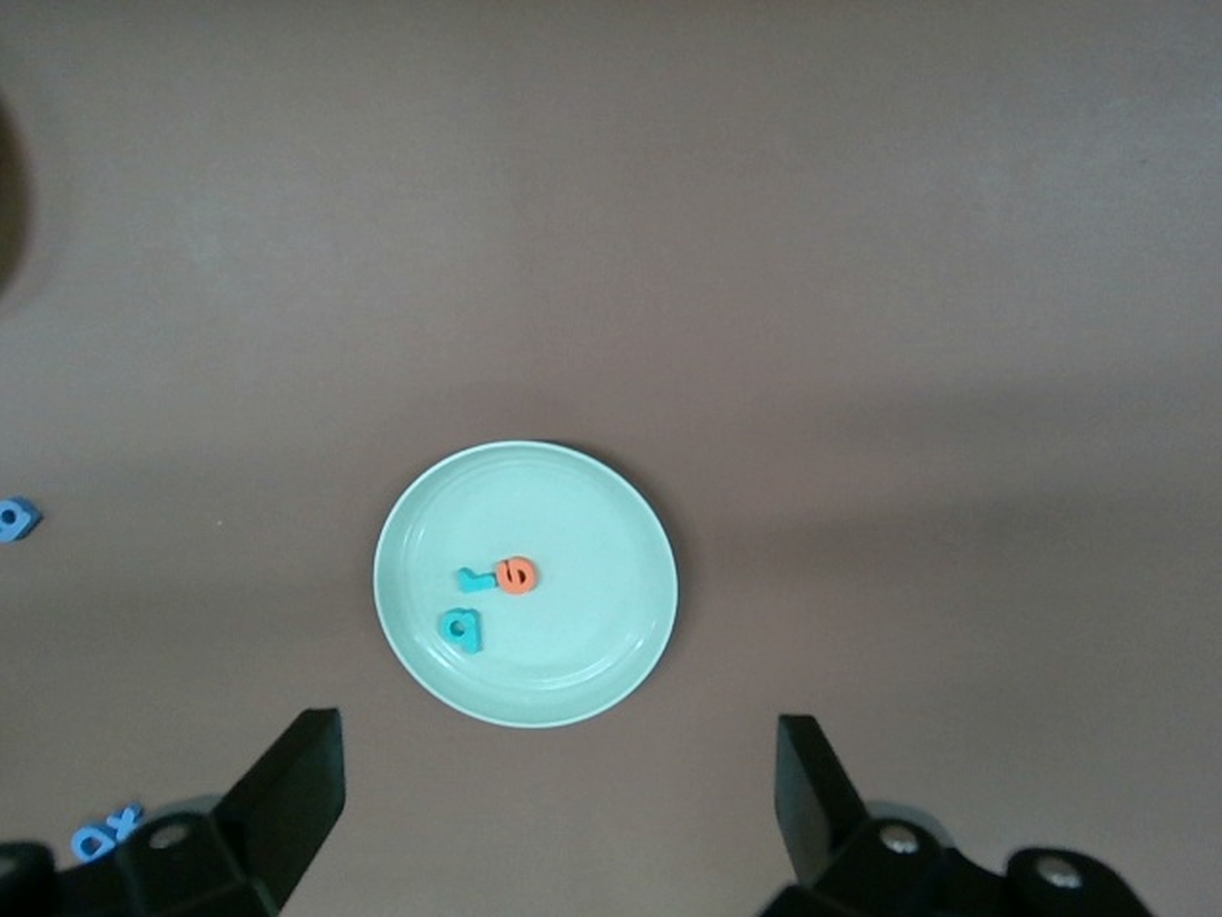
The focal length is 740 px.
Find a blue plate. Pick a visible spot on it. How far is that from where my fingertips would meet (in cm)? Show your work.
Where the fingertips would meet: pixel (567, 730), depth ≈ 16.4 cm
Blue plate: pixel (554, 654), depth ≈ 51.0 cm
Ahead = object depth - fingertip depth = 51.0 - 16.4 = 34.6 cm
Right of the fingertips ≈ -3.1 cm
Down from the fingertips ≈ 7.3 cm
Total distance = √(ahead² + right² + down²) = √(34.6² + (-3.1)² + 7.3²) = 35.5 cm
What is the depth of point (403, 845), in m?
0.555
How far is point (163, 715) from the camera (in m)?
0.542
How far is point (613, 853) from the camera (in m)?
0.547
